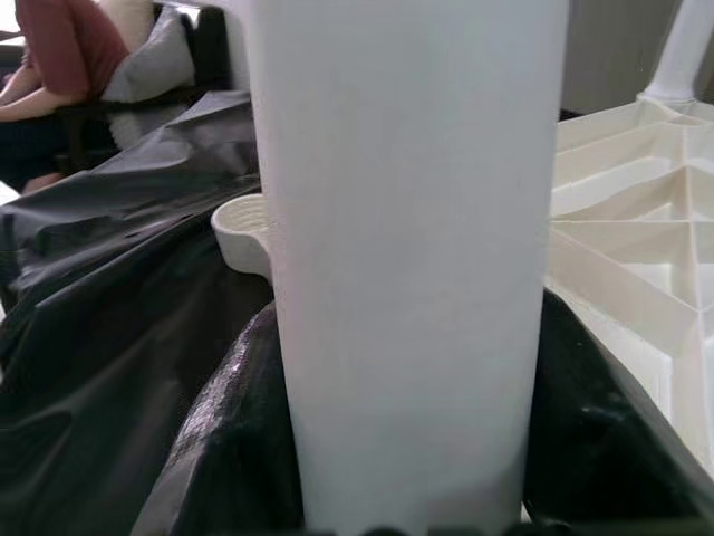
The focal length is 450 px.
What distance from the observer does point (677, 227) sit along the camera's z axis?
0.32 metres

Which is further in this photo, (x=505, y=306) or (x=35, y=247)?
(x=35, y=247)

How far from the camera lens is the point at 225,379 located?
6.4cm

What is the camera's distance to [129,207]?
0.33m

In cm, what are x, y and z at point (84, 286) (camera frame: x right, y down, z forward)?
(-15.0, 1.2, 24.7)

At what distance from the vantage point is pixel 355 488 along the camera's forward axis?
0.200 ft

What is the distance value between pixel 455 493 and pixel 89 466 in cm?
16.4

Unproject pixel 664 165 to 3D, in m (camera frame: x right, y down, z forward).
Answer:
(0.275, -0.088, 0.402)

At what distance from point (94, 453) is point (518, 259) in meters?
0.18

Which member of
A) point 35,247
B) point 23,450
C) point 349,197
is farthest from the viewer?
point 35,247

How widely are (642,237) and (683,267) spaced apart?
35 mm

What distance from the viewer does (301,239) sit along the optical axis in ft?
0.19

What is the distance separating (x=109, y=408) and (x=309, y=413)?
6.66 inches

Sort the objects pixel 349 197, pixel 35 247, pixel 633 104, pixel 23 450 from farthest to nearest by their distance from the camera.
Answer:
pixel 633 104 > pixel 35 247 > pixel 23 450 > pixel 349 197

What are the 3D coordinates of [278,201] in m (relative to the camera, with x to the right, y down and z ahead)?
(-0.010, -0.008, 0.058)

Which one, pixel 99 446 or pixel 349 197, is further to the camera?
pixel 99 446

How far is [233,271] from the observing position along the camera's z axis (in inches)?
10.99

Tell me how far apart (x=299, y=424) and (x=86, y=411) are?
17.0 cm

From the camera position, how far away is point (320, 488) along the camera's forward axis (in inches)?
2.52

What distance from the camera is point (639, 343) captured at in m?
0.24

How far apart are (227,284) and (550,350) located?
23.1 centimetres

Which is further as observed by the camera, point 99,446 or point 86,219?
point 86,219

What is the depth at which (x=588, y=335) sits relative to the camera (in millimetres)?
66
